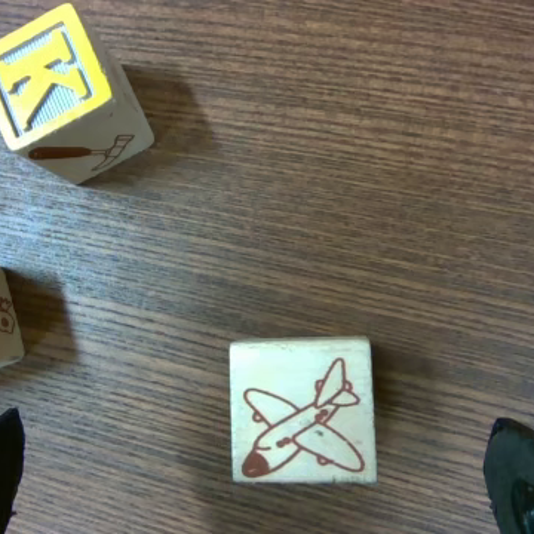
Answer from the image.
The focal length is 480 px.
**How far laterally do the gripper fingers have to travel to be aligned with the yellow-faced cube at (60, 95)? Report lengths in centimeters. Round it. Just the number. Positive means right.**
-5

**How far ahead along the tool axis is the yellow-faced cube at (60, 95) from the TCP? Report lengths in centimeters. Round it. Just the number.**
5

**How far is the yellow-faced cube at (60, 95) displaced vertically from the end effector's aim, in the end effector frame? Report lengths in centimeters. Round it. Just the number. Count down as positive.**
-6

